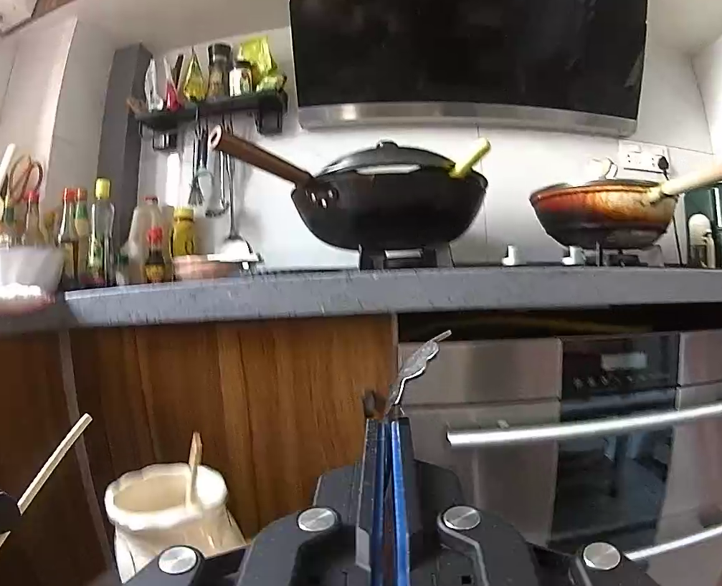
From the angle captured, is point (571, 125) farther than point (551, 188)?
Yes

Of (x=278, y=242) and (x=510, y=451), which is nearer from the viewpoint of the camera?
(x=510, y=451)

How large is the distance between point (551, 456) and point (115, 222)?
0.984 meters

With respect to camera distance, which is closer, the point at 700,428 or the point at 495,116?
the point at 700,428

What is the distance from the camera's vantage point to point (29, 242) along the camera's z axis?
0.757 metres

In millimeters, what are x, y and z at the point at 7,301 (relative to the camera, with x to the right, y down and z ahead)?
(-413, 0, 393)

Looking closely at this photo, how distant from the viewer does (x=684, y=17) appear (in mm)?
814

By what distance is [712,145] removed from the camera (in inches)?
39.20

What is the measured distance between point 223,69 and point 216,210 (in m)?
0.372

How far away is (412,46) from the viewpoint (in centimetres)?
92.0

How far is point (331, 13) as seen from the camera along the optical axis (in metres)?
0.873

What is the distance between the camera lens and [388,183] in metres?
0.659

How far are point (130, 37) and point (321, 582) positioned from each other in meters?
1.401

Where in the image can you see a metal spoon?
(414, 370)

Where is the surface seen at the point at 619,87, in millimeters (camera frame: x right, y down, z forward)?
(655, -549, 913)

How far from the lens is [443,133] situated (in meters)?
1.068

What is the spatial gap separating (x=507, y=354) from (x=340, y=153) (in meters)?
0.758

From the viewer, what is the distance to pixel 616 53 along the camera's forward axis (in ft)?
2.826
